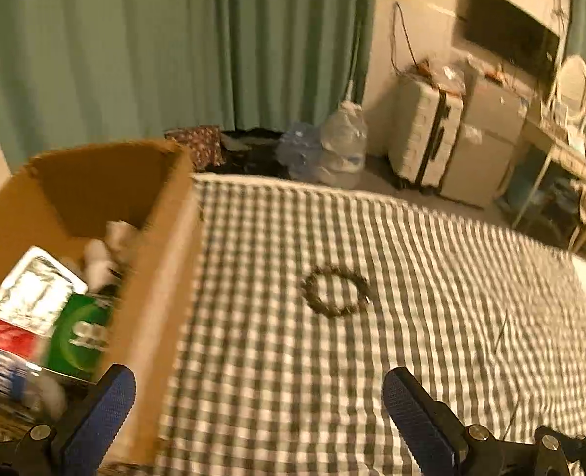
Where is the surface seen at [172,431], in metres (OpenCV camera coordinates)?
(-0.101, 0.165, 0.205)

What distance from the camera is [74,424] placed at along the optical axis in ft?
0.173

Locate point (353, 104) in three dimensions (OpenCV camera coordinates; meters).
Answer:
(0.309, -0.670, 1.377)

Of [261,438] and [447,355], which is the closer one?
[261,438]

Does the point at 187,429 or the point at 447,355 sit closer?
the point at 187,429

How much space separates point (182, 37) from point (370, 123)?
122.8cm

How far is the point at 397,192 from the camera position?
5.360 ft

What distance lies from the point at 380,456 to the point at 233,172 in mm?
1418

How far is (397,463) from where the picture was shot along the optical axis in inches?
7.88

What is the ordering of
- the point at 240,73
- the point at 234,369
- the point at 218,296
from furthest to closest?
1. the point at 240,73
2. the point at 218,296
3. the point at 234,369

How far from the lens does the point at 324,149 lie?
1493 millimetres

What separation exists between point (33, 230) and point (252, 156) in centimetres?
144.0

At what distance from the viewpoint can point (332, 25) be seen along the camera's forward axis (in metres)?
1.490

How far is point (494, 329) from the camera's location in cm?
31.2

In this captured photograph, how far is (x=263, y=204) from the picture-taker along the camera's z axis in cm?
41.3

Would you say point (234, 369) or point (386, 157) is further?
point (386, 157)

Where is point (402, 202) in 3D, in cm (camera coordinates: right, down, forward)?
(17.3, -5.9, 45.2)

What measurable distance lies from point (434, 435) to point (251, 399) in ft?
0.686

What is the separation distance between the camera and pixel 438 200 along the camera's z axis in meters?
1.646

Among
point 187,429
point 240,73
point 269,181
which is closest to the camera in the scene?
point 187,429

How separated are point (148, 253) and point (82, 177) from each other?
7.42 inches

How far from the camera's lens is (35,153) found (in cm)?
55.2

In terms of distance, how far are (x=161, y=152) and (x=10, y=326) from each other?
210 millimetres
